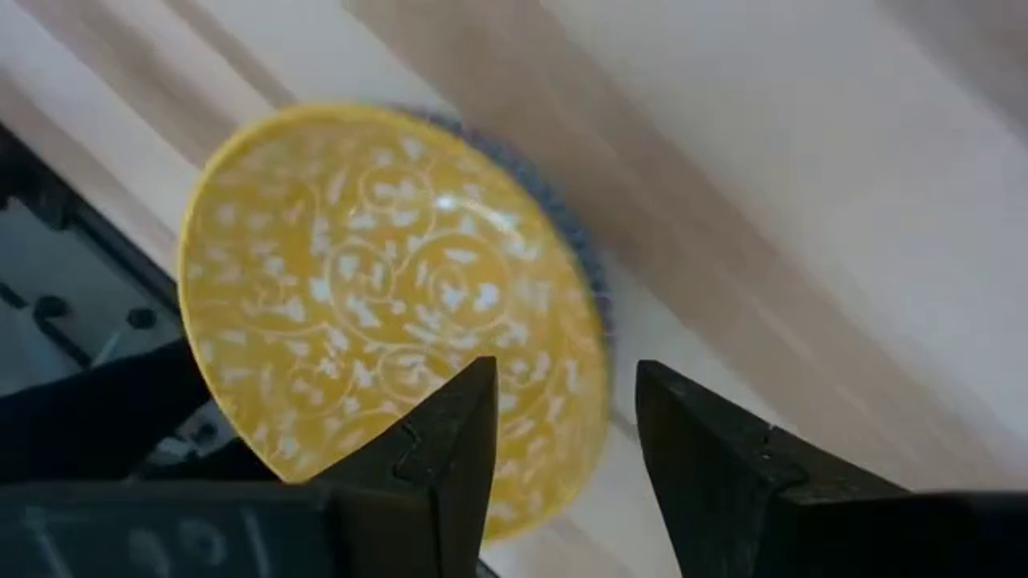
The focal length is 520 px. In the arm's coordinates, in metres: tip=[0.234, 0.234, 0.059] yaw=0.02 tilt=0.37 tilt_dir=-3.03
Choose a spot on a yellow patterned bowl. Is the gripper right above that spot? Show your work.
Yellow patterned bowl: at (387, 305)
Spot straight below the gripper: (636, 269)
Offset right in the image ≈ -0.086 m
Offset up in the image ≈ -0.020 m
Image right, in the arm's axes = (cos(yaw), sin(yaw)) = (cos(0.02), sin(0.02)) = (1.000, 0.020)
Image up, in the arm's axes = (-sin(yaw), cos(yaw)) = (-0.020, 1.000)
Move = offset right × image right + offset up × image up = -0.086 × (1.000, 0.020) + (-0.020) × (-0.020, 1.000) = (-0.086, -0.022) m
Target = tip + move = (0.234, 0.234) + (-0.086, -0.022) = (0.148, 0.212) m
Length of the move = √((-0.086)² + (-0.022)²) = 0.089 m
Lined up (within 0.02 m)? 0.089 ≥ 0.02, so no
